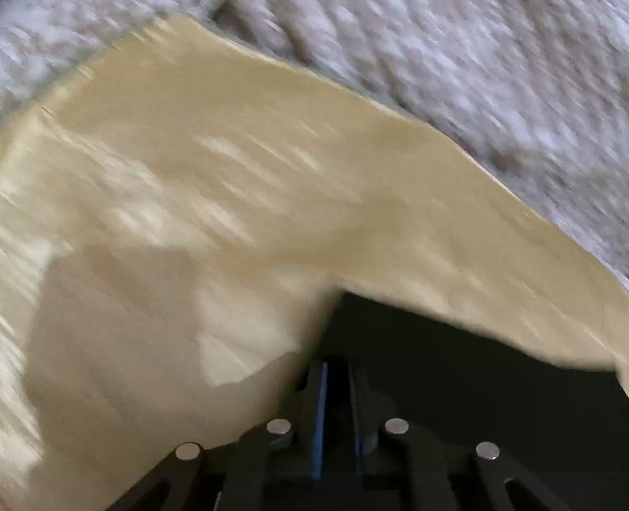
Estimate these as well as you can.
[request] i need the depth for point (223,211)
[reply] Point (223,211) sits about 0.16 m away.
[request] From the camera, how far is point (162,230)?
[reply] Close to 0.14 m.
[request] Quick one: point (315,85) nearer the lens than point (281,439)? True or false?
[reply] False.
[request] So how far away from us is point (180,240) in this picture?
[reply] Its depth is about 0.14 m.
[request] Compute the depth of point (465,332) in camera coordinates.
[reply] Close to 0.16 m.
